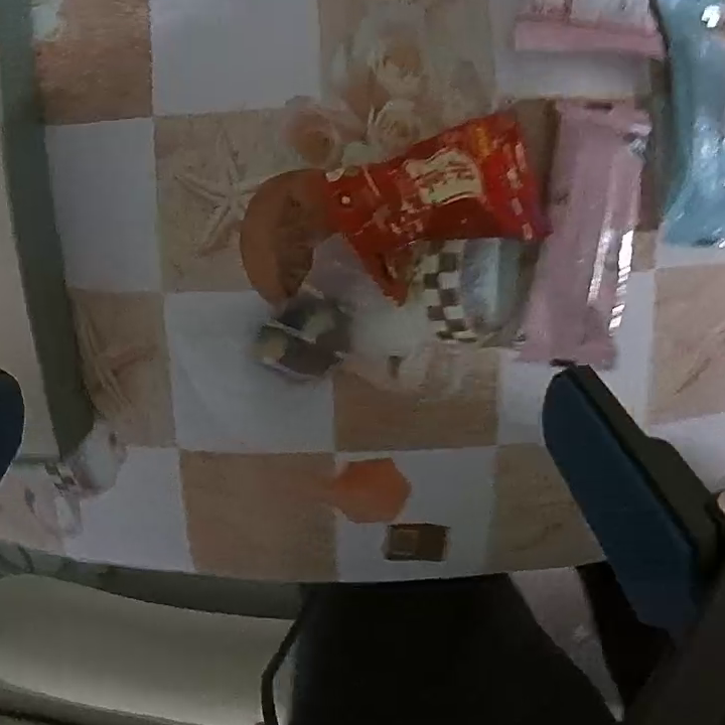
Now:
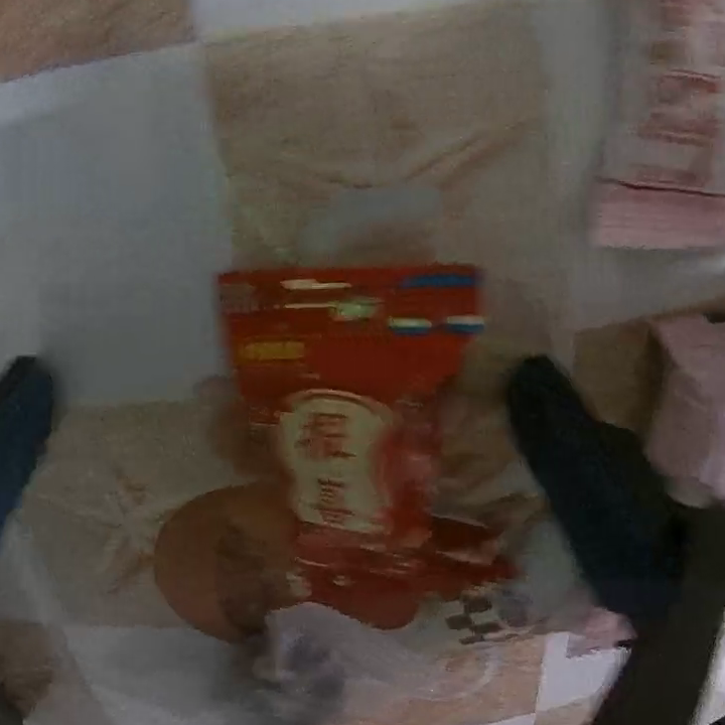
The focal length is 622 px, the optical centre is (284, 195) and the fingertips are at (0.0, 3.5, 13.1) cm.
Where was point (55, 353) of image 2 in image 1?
[204, 76]
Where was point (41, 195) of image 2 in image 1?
out of view
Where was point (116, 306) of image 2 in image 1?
[242, 51]
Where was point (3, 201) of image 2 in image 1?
out of view
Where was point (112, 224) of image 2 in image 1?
[250, 9]
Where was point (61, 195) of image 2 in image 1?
out of view
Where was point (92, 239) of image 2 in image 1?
[238, 16]
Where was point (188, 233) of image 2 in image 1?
[296, 19]
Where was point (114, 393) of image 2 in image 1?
[239, 104]
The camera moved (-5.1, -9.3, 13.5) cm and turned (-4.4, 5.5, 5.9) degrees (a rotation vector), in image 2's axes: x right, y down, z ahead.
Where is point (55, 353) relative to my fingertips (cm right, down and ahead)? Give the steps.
Match in image 1: (204, 76)
Lens distortion: large, but it has little effect on this depth
Corrected for the turn = (204, 76) rotated by (4.4, -5.5, -5.9) degrees = (126, 35)
Shift in y = 35 - 353 = -318 px
Pixels from centre = 35 - 195 = -160 px
Depth = (focal length * move down - pixels from centre * move ahead) / shift = (622 * (-9.3) - (-160) * 13.5) / (-318) = (-5784.6 - (-2160)) / (-318) = -3624.6 / (-318) = 11.4 cm
Right of the camera ≈ -4.5 cm
Down from the camera ≈ 3.1 cm
From the fingertips = (right, down, depth) - fingertips = (-4.5, 3.1, 11.4) - (0.0, 3.5, 13.1) = (-4.5, -0.4, -1.7) cm
Would closing now pinch that exact spot? maybe
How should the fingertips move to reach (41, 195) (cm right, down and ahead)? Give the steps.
Match in image 1: out of view, so can't triangulate
Estimated depth ≈ 11.2 cm
Right of the camera ≈ -4.6 cm
Down from the camera ≈ 0.0 cm
From the fingertips = (right, down, depth) - fingertips = (-4.6, 0.0, 11.2) - (0.0, 3.5, 13.1) = (-4.6, -3.5, -1.9) cm
Would closing now pinch that exact spot? no
